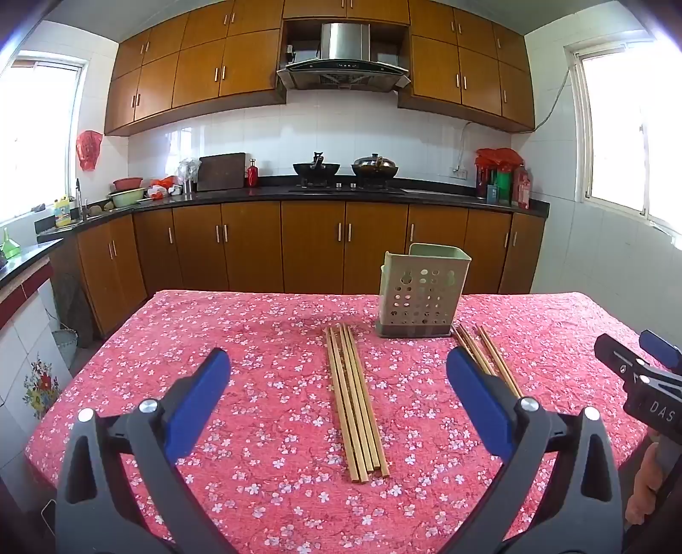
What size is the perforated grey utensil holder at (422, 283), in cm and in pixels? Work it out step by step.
True size: about 15.8 cm
Edge pixels: (419, 337), (428, 244)
Size in pixels = sqrt((428 - 419)^2 + (337 - 244)^2) = 93 px
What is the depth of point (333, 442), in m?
0.24
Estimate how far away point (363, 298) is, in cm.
54.5
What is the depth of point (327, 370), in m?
0.34
